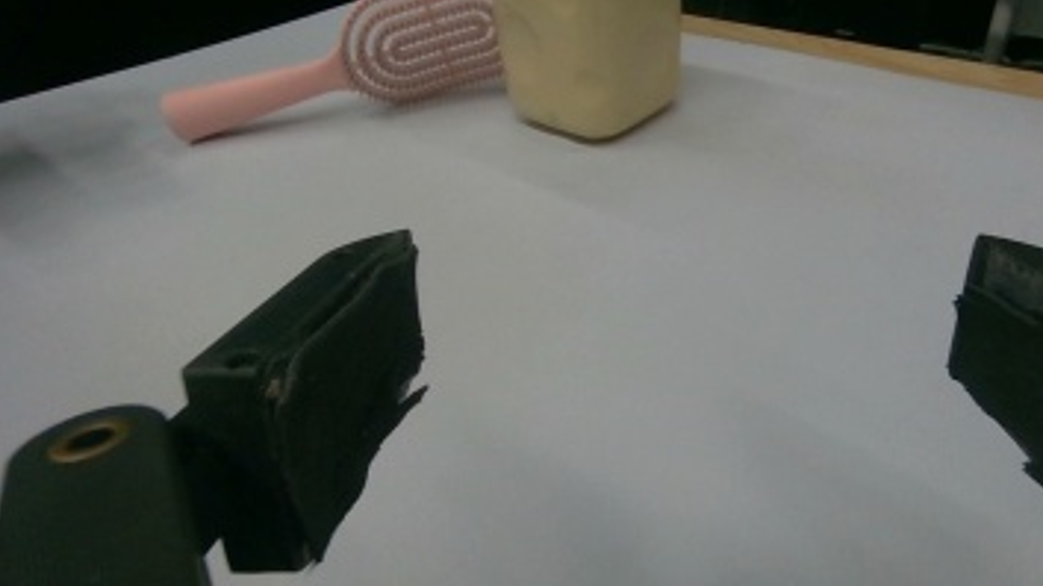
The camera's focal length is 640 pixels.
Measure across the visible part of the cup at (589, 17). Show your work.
Physical span ~ 9.7 cm
Edge pixels: (496, 17), (679, 17)
Span in pixels = 679 - 496 = 183 px
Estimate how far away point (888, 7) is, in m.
1.679
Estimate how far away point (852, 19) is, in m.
1.836
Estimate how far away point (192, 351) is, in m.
0.238
